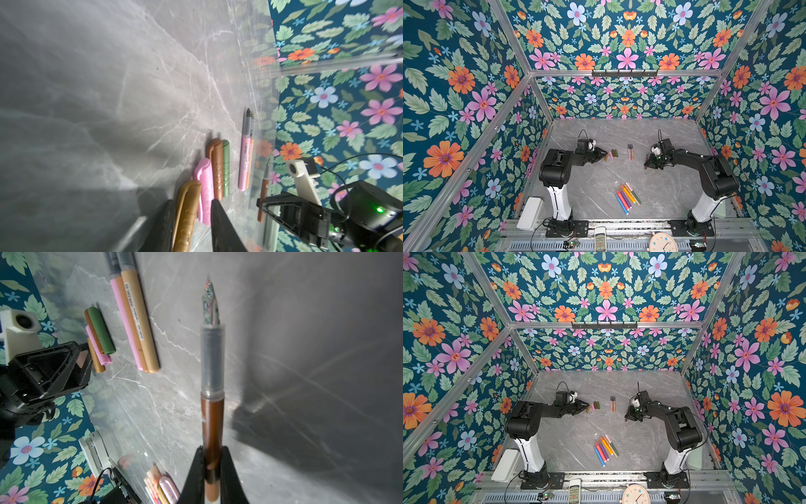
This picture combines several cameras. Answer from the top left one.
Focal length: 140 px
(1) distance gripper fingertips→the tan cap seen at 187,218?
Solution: Around 0.9 centimetres to the tan cap seen at 187,218.
